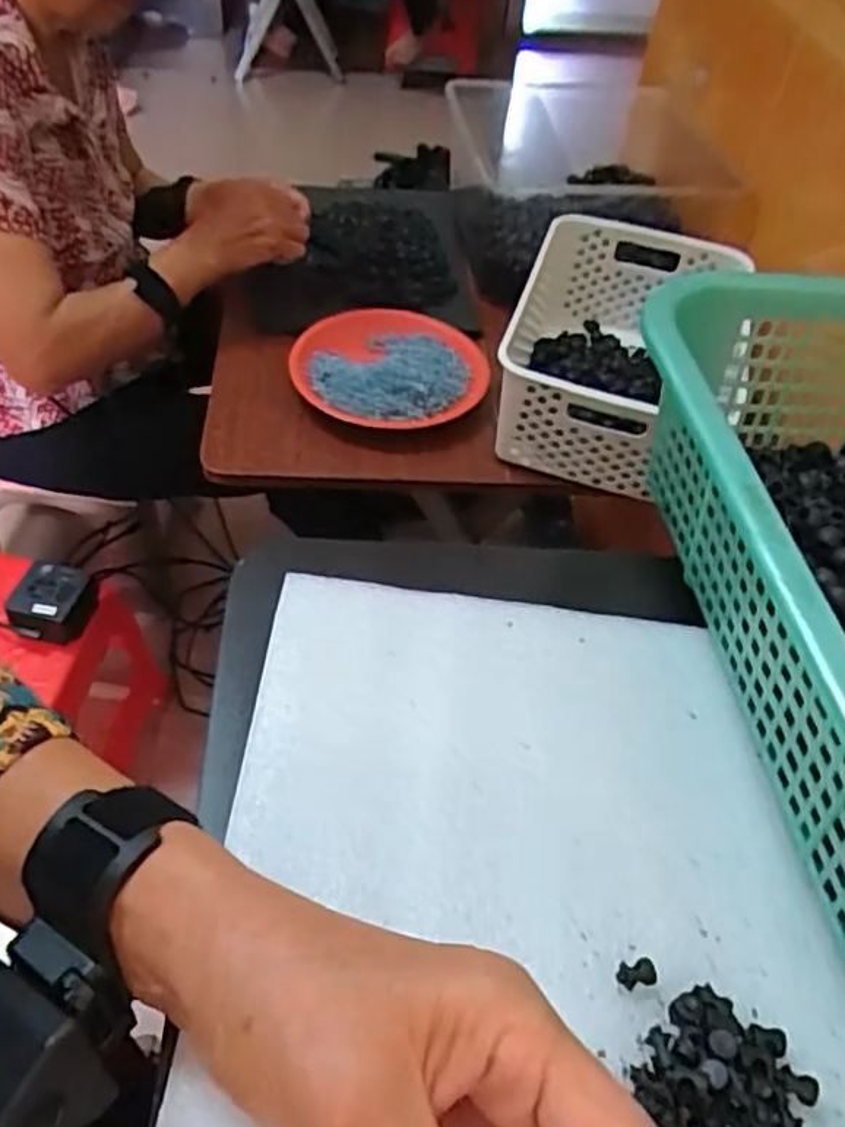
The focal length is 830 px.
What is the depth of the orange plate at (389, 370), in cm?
82.7
